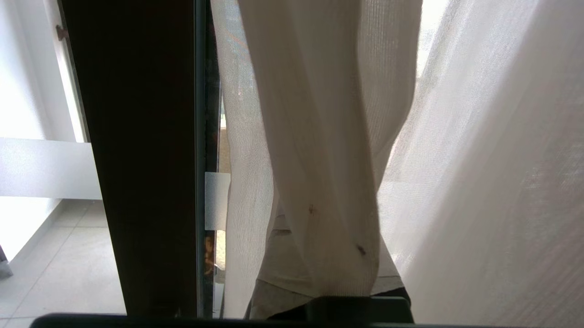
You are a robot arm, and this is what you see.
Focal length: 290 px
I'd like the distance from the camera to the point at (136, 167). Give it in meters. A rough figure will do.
I'd say 0.26 meters.
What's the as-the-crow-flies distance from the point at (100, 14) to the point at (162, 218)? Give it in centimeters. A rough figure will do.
That's roughly 19 centimeters.
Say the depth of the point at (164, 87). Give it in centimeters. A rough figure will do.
About 24 centimeters.
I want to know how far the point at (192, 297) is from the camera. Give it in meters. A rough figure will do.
Depth: 0.37 meters.
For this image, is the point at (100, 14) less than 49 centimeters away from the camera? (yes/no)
Yes
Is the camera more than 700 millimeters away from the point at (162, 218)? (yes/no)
No
